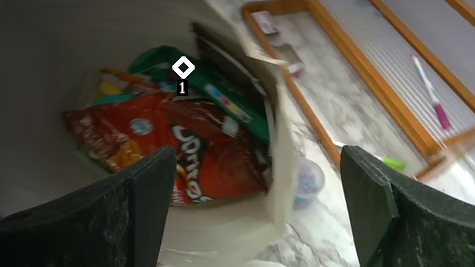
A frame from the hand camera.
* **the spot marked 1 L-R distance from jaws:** 3 in to the left
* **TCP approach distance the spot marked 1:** 7 in
